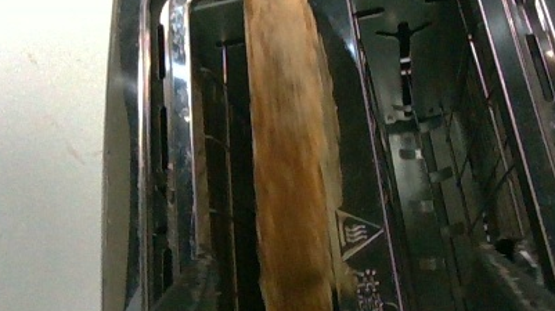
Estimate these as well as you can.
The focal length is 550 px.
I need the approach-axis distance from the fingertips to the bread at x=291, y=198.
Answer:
2.6 centimetres
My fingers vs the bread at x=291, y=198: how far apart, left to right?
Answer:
left by 0.4 centimetres
